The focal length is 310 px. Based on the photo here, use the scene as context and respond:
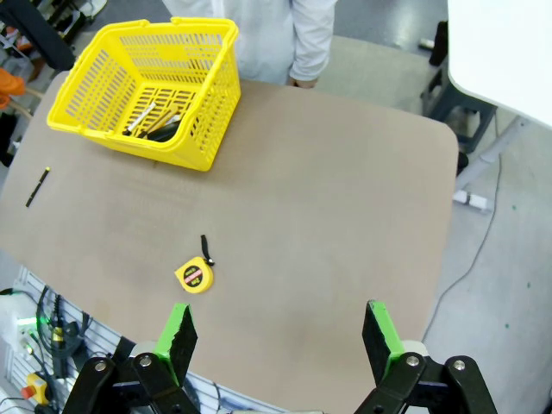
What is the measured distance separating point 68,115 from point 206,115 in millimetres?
318

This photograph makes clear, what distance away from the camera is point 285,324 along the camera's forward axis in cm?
51.0

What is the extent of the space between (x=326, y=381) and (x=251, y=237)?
286mm

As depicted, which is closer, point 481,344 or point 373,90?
point 481,344

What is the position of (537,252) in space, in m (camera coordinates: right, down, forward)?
(1.384, 0.194, 1.234)

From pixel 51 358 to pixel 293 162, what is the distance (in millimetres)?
889

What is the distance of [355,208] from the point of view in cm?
53.9

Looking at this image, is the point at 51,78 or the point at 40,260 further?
the point at 51,78

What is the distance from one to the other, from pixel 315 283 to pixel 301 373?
0.523ft

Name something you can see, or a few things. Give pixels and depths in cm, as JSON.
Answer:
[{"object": "yellow-and-black utility knife", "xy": [165, 119], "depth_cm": 63.8}, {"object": "white marker", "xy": [141, 118], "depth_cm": 63.6}]

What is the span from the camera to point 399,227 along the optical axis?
0.52 metres

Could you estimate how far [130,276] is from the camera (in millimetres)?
576

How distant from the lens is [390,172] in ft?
1.79

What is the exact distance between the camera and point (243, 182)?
58.3 cm

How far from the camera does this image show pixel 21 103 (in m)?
2.10

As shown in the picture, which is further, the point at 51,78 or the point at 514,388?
the point at 51,78

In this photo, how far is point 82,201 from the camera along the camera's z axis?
25.25 inches

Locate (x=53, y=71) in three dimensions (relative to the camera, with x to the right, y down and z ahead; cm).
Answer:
(-201.3, -130.4, 209.6)
